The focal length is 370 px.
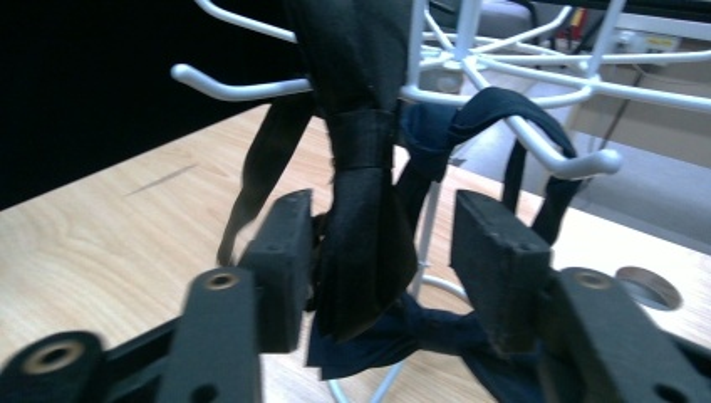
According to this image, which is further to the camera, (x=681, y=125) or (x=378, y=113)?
(x=681, y=125)

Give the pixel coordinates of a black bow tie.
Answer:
(361, 193)

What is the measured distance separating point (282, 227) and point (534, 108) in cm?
6.9

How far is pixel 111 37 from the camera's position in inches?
33.66

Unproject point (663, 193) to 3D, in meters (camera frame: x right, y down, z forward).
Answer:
(1.315, -0.030, 1.541)

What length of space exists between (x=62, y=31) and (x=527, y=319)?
3.394 feet

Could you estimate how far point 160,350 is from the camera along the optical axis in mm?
67

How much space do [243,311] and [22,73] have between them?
3.258ft

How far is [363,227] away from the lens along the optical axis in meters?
0.098

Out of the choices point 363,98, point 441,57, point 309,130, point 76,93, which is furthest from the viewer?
point 76,93

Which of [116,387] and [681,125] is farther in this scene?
[681,125]

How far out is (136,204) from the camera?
0.382 m

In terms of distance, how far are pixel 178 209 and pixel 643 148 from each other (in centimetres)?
141.7

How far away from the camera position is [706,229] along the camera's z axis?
1365mm

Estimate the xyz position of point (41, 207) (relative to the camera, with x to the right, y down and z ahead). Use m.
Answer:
(-0.323, 0.007, 0.373)

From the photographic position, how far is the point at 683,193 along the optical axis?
154.4 cm

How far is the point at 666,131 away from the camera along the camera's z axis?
1.140 metres

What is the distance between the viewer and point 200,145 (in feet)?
1.586
